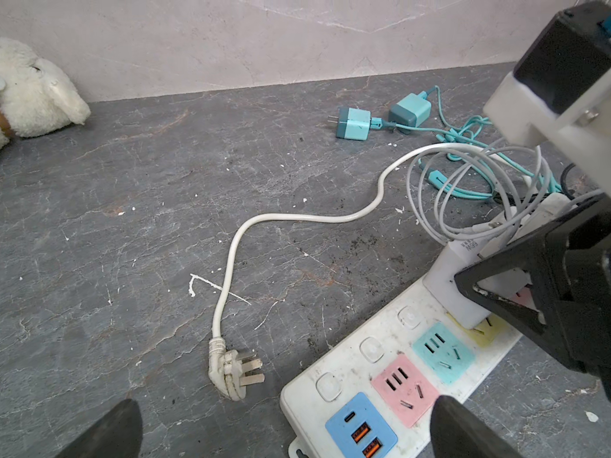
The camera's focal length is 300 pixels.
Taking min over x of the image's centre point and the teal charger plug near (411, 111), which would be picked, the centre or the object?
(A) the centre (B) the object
(A) the centre
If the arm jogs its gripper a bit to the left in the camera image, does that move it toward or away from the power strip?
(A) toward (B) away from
(B) away from
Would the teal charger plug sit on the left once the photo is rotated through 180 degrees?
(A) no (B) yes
(B) yes
